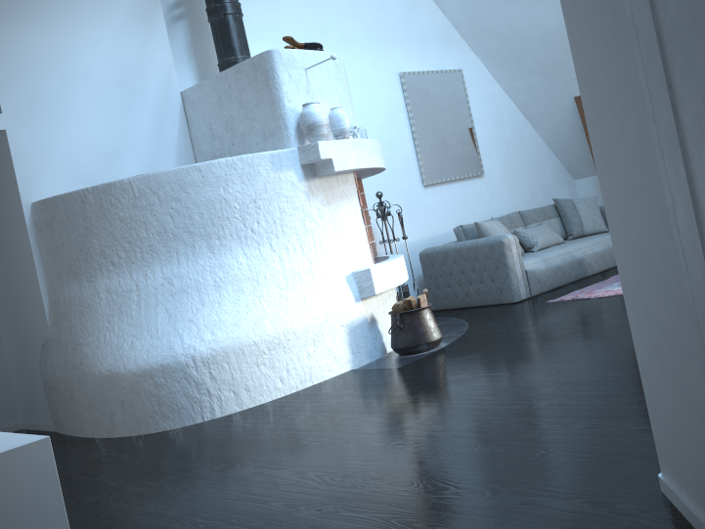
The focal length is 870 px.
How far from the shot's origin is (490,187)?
9558 millimetres

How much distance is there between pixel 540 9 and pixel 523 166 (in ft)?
6.40

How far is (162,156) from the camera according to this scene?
6.76 meters

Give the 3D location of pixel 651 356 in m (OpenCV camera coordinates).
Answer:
(0.83, 0.25, 2.37)

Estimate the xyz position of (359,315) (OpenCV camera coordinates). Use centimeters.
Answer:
(5, 36, 622)

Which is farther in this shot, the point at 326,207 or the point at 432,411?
the point at 326,207

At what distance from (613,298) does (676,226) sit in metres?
4.97

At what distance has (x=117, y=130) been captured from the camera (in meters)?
6.54

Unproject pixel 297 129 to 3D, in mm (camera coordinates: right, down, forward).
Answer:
(-386, -955, 6121)

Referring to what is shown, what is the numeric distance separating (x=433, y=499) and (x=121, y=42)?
15.9 feet

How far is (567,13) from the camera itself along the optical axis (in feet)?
8.05

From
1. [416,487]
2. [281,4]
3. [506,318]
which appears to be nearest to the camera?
[416,487]

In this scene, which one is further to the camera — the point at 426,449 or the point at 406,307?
the point at 406,307

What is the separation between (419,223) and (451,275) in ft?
2.88

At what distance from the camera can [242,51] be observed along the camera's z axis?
6.97 m

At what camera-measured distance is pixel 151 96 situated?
675cm

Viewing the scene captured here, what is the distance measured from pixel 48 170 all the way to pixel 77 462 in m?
2.20

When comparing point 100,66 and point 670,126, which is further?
point 100,66

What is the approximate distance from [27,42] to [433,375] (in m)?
3.69

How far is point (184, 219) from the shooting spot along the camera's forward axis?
18.8ft

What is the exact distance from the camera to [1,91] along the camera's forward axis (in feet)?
19.7

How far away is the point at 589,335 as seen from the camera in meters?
5.31

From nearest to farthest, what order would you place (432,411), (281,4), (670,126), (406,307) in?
(670,126) < (432,411) < (406,307) < (281,4)
